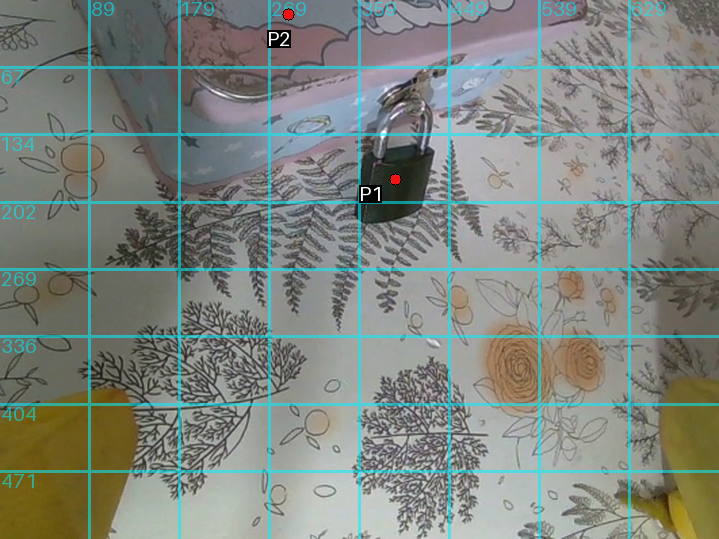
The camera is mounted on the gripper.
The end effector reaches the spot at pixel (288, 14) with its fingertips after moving 2.9 centimetres to the left, 5.9 centimetres up and 8.3 centimetres forward.
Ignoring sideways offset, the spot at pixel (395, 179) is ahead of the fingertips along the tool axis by 12.3 centimetres.
